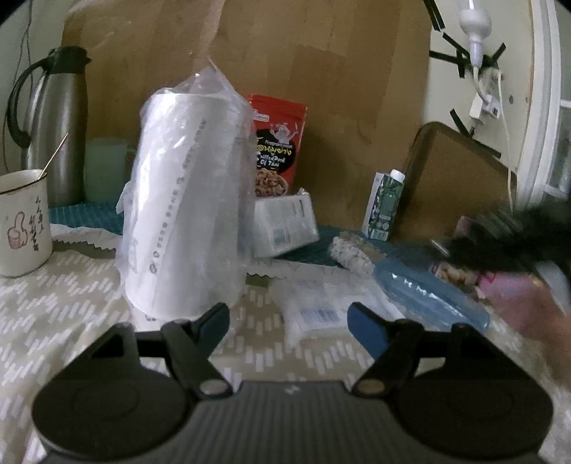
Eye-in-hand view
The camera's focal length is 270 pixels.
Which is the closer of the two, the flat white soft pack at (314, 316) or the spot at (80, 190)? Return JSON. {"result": "flat white soft pack at (314, 316)"}
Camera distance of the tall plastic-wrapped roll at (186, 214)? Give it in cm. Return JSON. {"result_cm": 12.1}
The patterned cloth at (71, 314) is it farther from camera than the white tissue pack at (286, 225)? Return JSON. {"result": false}
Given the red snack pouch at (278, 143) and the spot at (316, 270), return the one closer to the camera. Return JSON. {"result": "spot at (316, 270)"}
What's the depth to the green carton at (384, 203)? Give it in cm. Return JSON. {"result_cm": 43.9}
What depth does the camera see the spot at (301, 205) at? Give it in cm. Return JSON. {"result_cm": 32.5}
